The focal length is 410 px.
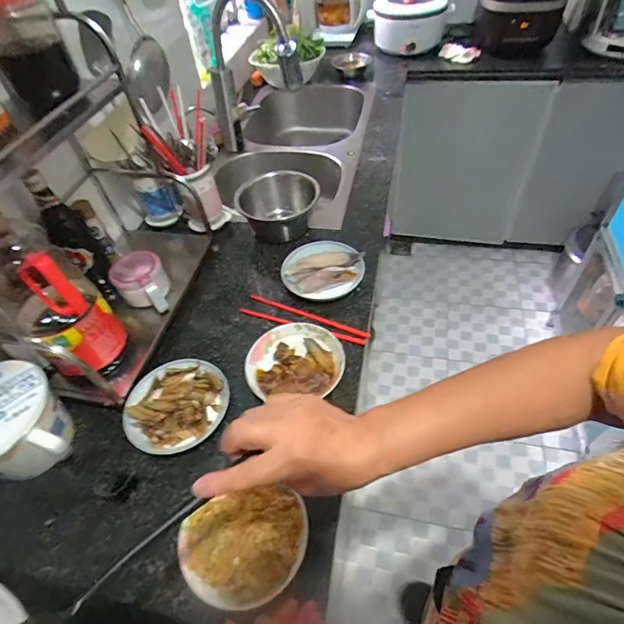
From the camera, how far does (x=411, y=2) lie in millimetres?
1306

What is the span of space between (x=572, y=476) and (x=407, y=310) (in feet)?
5.01

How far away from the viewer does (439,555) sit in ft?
3.93

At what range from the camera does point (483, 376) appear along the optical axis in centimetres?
37.2

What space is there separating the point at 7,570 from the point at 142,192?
670 millimetres

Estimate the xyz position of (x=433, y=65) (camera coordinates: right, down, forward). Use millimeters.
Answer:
(414, -838, 1385)

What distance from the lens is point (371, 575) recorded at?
1.18 m

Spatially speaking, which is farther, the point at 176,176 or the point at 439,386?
the point at 176,176

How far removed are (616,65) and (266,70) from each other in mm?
1325

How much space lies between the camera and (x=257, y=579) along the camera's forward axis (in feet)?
1.50

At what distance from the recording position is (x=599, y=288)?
4.803 feet

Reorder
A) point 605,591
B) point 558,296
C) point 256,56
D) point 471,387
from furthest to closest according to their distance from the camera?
point 558,296, point 256,56, point 471,387, point 605,591

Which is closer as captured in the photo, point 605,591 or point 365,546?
point 605,591

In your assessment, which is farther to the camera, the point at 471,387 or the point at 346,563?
the point at 346,563

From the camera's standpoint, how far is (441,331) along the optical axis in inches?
67.32

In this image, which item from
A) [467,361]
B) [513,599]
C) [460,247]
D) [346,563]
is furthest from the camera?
[460,247]

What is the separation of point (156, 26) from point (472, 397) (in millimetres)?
1049

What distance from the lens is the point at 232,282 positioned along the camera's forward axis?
0.81m

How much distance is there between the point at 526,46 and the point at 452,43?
35.6 centimetres

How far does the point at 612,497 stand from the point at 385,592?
113.7cm

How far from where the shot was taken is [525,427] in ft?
1.17

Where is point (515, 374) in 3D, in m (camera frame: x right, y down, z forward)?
(0.183, 0.056, 0.366)

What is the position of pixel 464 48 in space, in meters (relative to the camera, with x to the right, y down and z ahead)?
(0.537, -0.927, 1.433)
